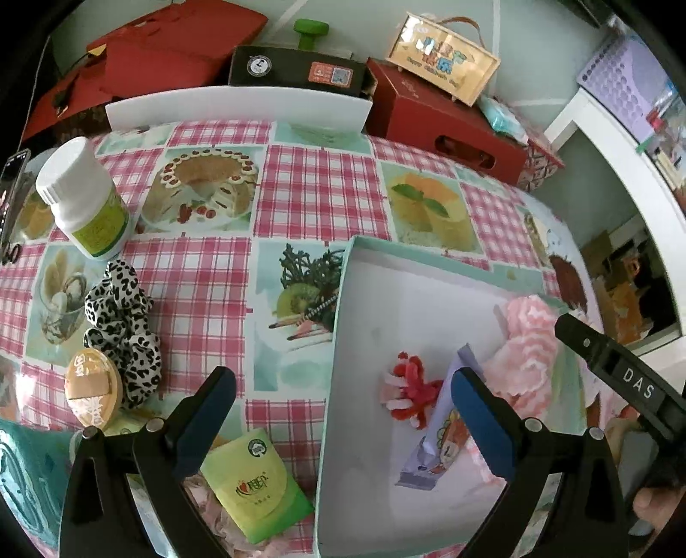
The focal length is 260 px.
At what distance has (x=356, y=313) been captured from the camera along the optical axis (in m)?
0.193

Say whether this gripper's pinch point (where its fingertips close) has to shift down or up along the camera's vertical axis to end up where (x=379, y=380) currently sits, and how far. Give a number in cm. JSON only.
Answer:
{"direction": "down", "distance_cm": 2.5}

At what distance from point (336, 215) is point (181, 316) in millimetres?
154

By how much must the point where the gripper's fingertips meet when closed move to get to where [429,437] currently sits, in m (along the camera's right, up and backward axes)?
(0.052, -0.049, -0.003)

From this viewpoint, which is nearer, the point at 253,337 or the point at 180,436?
the point at 180,436

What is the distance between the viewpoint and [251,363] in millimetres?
163

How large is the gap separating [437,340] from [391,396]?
0.227 feet

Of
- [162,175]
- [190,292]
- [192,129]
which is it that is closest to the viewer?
[190,292]

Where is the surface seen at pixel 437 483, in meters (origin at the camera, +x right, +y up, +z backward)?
(0.074, -0.145, -0.155)

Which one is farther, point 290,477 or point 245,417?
point 245,417

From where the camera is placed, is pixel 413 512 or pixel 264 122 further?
pixel 264 122

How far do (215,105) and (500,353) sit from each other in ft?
1.412

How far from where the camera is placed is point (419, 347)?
196 millimetres

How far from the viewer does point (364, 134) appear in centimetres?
29.1

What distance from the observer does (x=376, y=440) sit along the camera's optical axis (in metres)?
0.160

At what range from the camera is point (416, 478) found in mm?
130

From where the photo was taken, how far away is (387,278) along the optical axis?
0.212 m

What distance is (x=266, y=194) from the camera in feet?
0.716

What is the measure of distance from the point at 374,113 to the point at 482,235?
0.280 meters

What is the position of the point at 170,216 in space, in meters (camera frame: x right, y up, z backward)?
(-0.149, 0.068, -0.187)

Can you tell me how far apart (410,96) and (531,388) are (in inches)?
16.65

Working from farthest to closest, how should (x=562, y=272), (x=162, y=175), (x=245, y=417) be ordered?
(x=562, y=272)
(x=162, y=175)
(x=245, y=417)

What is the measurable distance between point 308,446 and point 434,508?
0.381ft

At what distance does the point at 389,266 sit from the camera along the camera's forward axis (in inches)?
8.46

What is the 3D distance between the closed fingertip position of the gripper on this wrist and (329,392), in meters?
0.023

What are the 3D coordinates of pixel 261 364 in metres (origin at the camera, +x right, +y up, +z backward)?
(-0.053, -0.046, -0.164)

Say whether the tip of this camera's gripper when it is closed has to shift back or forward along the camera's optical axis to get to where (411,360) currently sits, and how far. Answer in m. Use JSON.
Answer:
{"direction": "forward", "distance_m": 0.035}
